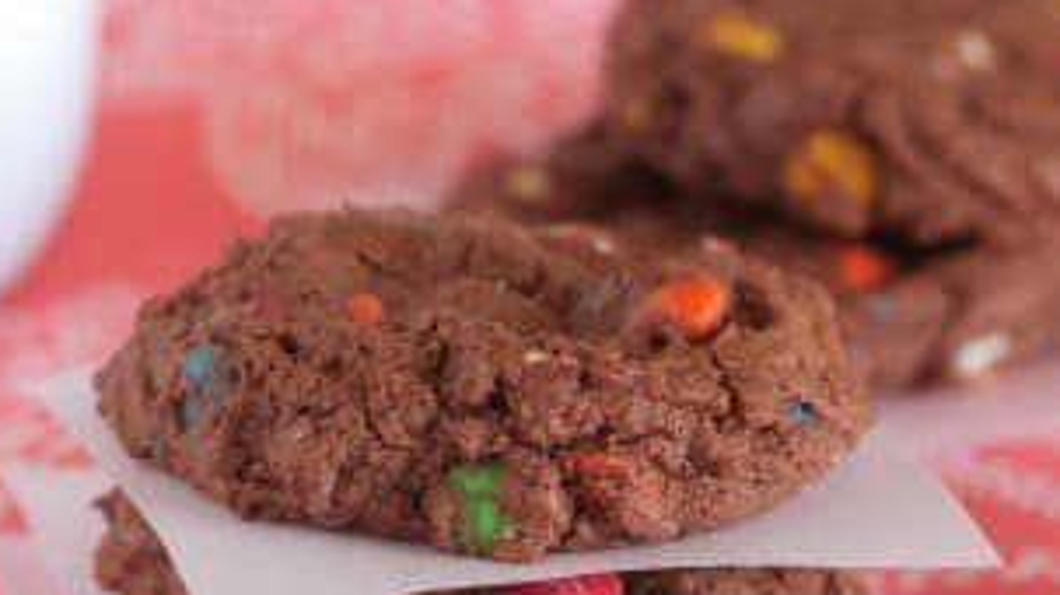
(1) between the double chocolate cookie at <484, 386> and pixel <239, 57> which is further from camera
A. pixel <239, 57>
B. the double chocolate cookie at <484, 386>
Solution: A
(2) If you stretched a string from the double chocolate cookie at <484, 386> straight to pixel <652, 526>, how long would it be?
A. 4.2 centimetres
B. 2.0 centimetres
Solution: B
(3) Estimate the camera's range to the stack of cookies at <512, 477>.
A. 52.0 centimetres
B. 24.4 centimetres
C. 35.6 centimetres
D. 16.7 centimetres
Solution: A
